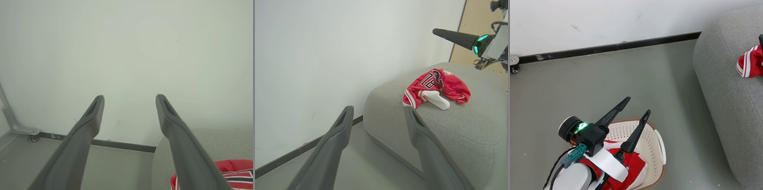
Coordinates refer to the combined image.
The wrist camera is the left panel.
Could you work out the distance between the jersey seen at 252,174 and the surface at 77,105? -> 28.2 inches
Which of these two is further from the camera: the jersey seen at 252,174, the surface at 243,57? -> the surface at 243,57
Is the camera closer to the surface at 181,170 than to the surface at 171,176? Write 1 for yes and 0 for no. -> 1
